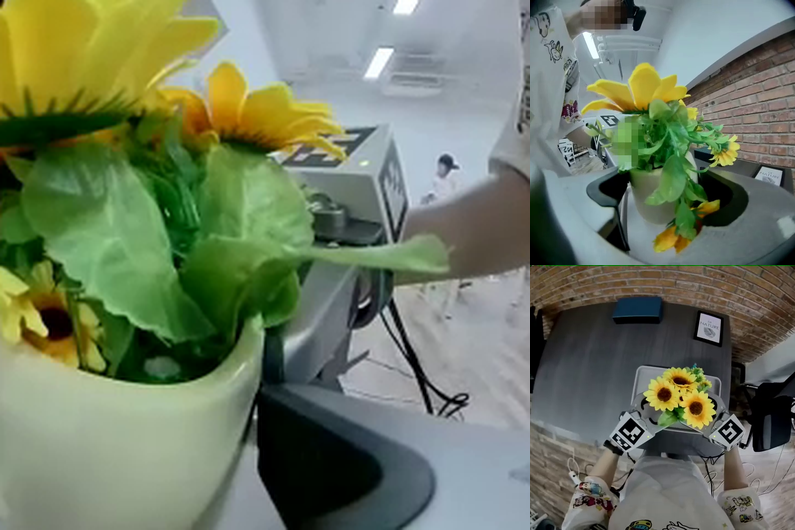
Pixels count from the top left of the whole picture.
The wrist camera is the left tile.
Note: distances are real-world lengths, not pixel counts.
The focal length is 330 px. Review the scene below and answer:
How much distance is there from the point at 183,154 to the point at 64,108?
0.137ft

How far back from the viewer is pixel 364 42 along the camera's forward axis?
13.284 feet

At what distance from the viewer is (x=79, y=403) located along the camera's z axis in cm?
7.2

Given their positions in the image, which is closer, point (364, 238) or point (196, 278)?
point (196, 278)

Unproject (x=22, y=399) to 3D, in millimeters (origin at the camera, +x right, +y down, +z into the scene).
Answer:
(-60, 39, 69)

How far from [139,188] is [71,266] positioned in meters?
0.029

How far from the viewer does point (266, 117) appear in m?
0.115

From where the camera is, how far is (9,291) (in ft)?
0.212

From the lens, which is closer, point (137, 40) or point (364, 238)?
point (137, 40)

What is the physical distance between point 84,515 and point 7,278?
0.251 ft

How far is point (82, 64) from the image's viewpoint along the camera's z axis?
0.059 meters

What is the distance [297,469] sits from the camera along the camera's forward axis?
99 millimetres

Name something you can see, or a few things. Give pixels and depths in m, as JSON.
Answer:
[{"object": "cream pot", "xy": [108, 447], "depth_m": 0.076}]

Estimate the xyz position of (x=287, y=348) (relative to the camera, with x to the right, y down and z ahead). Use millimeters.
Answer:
(8, 27, 113)

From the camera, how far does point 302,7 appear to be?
3154 mm

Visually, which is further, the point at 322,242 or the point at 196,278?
the point at 322,242

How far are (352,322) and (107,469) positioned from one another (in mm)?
130

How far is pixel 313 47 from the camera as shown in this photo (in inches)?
164.35
